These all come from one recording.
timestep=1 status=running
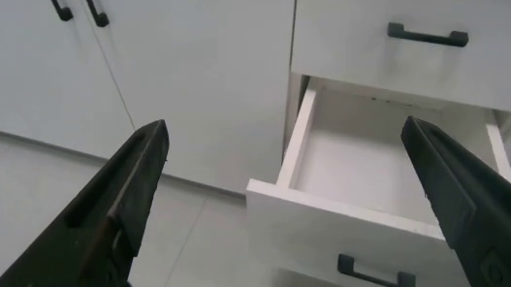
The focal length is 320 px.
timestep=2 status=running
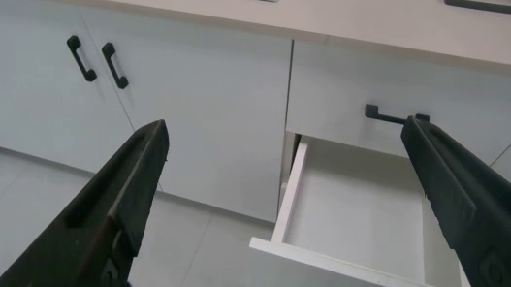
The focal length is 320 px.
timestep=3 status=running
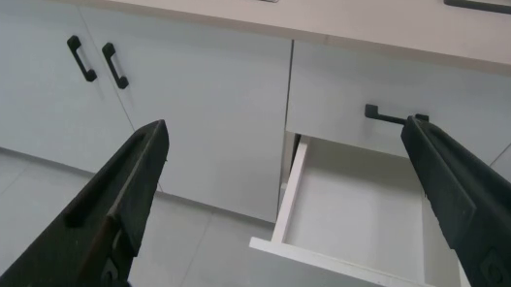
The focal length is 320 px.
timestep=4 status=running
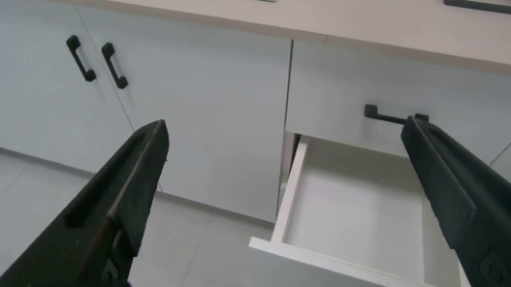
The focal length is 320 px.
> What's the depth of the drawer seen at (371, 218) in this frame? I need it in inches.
27.4 inches
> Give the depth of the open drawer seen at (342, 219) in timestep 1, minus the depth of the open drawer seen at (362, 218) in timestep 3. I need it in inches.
-13.0 inches
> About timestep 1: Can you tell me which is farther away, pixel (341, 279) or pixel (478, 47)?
Pixel (341, 279)
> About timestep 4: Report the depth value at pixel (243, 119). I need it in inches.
24.7 inches
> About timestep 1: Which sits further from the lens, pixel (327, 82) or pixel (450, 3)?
Pixel (327, 82)
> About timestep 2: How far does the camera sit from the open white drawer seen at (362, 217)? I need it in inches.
27.4 inches
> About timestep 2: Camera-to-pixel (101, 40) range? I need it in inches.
22.5 inches
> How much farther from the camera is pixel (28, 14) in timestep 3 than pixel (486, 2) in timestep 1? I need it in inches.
8.1 inches
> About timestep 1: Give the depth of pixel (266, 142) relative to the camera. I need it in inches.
26.3 inches
